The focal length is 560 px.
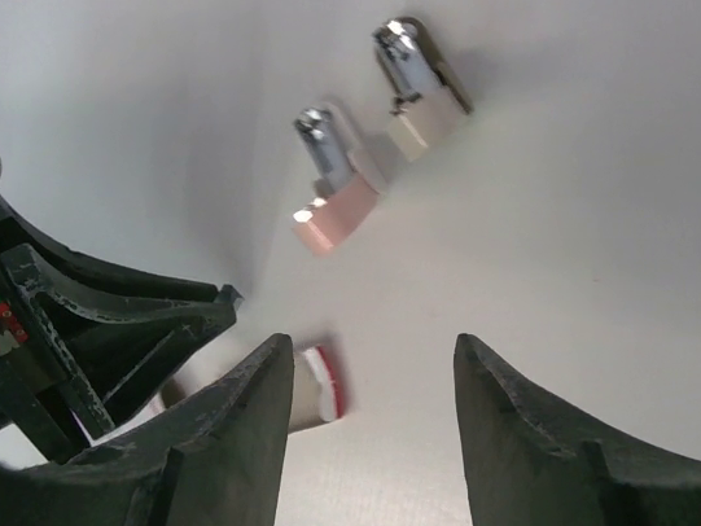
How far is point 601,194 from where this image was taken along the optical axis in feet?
0.720

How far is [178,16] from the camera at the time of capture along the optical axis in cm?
35.6

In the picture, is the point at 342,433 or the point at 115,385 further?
the point at 342,433

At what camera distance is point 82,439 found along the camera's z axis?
0.230m

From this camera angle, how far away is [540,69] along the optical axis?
0.236 metres

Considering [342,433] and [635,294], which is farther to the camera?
[342,433]

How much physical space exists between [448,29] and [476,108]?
42mm

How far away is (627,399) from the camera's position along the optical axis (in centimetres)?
20.8

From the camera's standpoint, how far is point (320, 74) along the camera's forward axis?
0.296 metres

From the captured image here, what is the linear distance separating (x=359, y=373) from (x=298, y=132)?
0.124 meters

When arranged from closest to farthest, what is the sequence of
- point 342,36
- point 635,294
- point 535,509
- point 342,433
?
point 535,509
point 635,294
point 342,433
point 342,36

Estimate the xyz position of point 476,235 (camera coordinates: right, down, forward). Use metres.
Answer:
(0.056, -0.012, 0.245)

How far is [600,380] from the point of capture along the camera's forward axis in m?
0.213

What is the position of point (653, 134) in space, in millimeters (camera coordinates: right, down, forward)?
(118, -50, 211)

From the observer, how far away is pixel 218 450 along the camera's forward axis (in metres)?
0.079

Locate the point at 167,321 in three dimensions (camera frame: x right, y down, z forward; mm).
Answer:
(-81, 26, 250)

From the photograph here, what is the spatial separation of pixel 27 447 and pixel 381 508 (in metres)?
0.283

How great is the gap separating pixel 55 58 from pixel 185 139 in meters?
0.159

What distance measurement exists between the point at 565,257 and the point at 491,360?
12.4cm

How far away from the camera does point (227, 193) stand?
1.057 ft

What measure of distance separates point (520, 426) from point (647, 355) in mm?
150

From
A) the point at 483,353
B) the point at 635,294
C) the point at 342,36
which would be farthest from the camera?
the point at 342,36
